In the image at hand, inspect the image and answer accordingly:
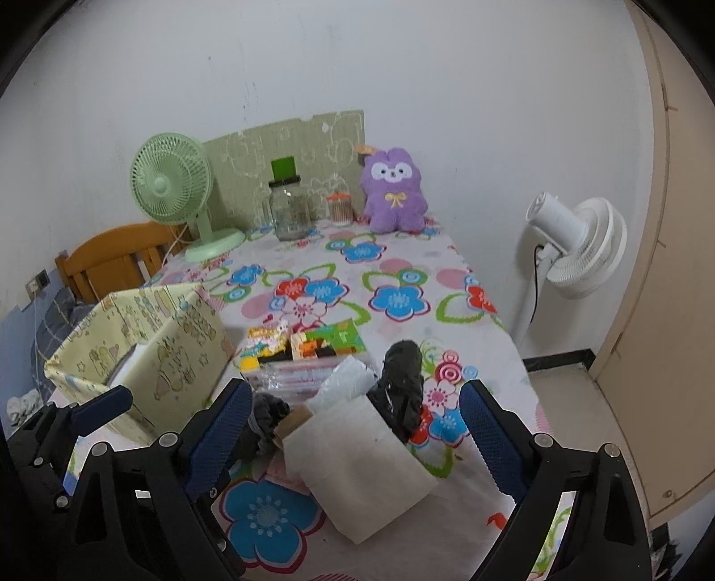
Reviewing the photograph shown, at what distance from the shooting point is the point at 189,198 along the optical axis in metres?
0.477

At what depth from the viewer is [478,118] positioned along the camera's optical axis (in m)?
0.532

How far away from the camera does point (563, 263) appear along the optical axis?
21.36 inches

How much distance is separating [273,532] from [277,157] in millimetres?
742

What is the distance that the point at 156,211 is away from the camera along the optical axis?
471mm

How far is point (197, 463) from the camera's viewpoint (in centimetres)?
6.1

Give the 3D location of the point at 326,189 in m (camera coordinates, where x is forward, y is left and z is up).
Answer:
(0.671, 0.075, 0.305)

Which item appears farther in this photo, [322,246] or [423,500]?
[322,246]

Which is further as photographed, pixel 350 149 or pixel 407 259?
pixel 350 149

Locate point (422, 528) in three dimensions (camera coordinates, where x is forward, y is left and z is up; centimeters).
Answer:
(14.0, -4.7, -15.4)

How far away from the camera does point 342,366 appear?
0.213m

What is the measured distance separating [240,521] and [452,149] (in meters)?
0.790

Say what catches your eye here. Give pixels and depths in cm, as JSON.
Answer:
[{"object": "white floor fan", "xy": [577, 246], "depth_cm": 49.9}, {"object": "white folded cloth", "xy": [362, 465], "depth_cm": 15.7}]

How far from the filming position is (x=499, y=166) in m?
0.598

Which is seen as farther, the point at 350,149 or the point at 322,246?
the point at 350,149

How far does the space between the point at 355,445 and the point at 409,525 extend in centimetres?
7.4

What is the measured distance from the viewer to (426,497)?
6.32 inches

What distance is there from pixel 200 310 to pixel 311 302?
0.537 feet
